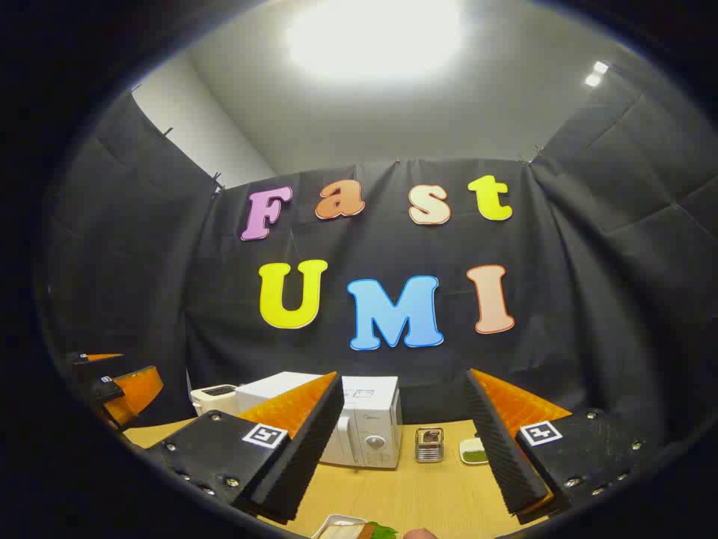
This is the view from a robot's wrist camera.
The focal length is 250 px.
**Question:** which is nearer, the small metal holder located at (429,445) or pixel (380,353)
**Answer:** small metal holder located at (429,445)

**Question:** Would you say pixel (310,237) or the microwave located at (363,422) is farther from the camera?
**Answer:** pixel (310,237)

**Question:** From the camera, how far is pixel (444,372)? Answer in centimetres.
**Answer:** 74.6

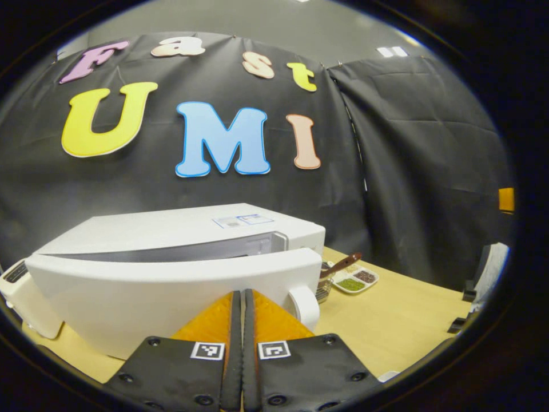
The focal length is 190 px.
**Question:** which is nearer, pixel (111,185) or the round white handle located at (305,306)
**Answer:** round white handle located at (305,306)

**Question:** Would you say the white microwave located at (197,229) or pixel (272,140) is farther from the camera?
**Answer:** pixel (272,140)

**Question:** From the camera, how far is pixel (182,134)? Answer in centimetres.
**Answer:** 50.9

